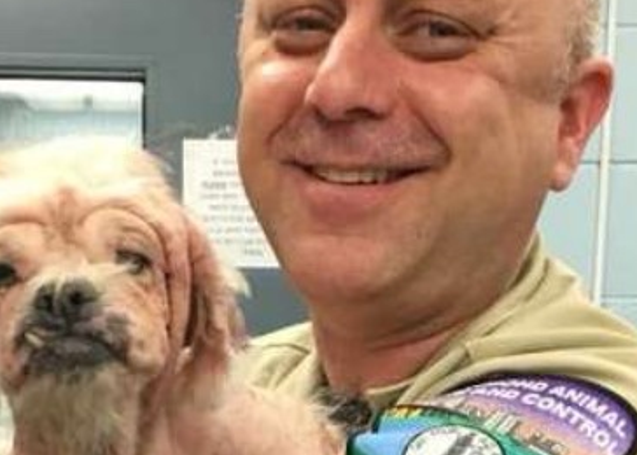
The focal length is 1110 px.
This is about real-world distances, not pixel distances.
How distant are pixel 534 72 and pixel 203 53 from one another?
108cm

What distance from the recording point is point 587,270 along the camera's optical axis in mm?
2080

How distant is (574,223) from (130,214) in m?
1.36

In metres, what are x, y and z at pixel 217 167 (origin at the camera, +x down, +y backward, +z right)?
(-0.11, -1.97, -0.18)

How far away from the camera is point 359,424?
1.07m

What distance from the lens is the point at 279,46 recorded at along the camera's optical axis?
41.4 inches

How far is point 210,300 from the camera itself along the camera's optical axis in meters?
0.93

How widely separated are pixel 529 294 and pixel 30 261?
0.46m

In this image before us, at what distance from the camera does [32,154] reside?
0.94 meters

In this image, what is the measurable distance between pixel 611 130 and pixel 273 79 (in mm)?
1168

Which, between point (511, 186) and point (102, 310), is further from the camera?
point (511, 186)

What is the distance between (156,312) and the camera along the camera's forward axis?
871mm

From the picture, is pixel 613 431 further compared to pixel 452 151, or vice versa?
pixel 452 151

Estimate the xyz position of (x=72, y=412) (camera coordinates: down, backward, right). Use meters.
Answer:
(0.14, -0.84, -0.19)

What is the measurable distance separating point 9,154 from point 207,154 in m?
1.02

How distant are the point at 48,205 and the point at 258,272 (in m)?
1.17

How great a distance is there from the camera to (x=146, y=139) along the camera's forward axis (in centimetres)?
194

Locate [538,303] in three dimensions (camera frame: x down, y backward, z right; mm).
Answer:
(68, -1006, 194)

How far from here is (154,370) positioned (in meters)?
0.88

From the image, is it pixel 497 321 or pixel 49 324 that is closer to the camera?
pixel 49 324

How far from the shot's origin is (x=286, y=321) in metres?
2.06
